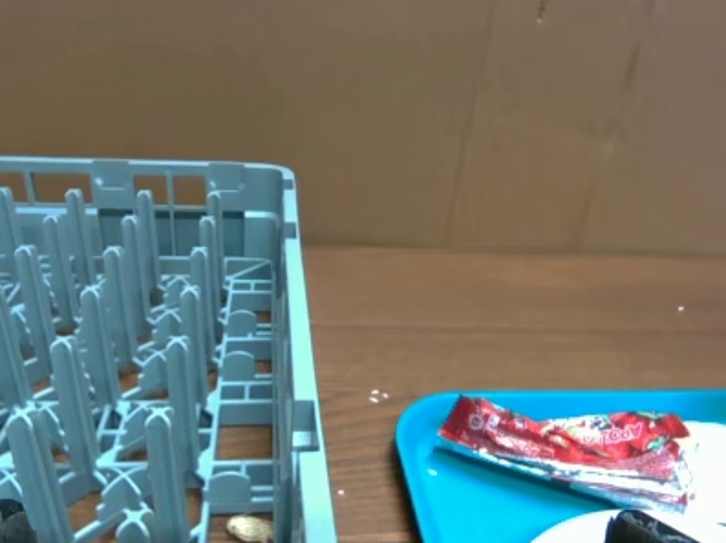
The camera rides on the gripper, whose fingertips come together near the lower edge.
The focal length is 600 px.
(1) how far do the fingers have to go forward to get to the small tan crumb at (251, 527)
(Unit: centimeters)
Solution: ~14.5 centimeters.
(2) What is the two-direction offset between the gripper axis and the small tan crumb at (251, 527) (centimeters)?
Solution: Left: 3.4 centimeters / down: 14.4 centimeters.
